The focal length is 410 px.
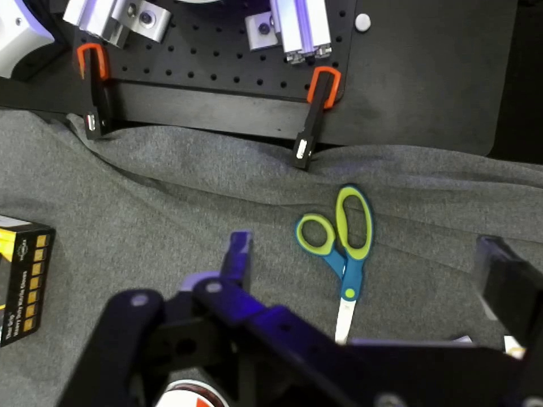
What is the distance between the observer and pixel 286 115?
0.45 m

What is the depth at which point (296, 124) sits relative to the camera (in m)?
0.45

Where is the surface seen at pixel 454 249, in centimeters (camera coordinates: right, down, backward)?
(19.3, 4.8, -43.0)

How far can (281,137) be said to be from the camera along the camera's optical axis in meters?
0.46

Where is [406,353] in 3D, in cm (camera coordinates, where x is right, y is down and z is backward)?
(3.1, 3.4, -9.3)

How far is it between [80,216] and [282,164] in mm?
254

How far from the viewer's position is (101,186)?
500mm

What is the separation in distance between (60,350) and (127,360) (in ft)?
1.67

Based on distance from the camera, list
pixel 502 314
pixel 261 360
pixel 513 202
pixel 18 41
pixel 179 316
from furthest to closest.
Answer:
pixel 18 41
pixel 513 202
pixel 502 314
pixel 179 316
pixel 261 360

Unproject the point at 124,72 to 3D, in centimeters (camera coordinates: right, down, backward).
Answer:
(-16.5, -14.8, -47.6)

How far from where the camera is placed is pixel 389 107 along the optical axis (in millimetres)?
434

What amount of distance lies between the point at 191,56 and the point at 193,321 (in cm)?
40.6

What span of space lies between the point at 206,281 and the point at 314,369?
0.161 ft

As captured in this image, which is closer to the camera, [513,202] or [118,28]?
[513,202]

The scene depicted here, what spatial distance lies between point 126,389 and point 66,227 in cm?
48.1

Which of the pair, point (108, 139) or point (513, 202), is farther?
point (108, 139)

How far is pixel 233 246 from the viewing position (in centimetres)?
14.6

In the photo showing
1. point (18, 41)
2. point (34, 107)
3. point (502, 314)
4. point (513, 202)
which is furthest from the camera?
point (34, 107)

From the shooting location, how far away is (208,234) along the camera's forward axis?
0.48m

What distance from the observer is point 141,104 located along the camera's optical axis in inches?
18.92

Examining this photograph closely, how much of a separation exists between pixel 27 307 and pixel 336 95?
425mm

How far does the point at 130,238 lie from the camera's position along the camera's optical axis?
49.8 centimetres

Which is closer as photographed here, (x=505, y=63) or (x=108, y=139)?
(x=505, y=63)
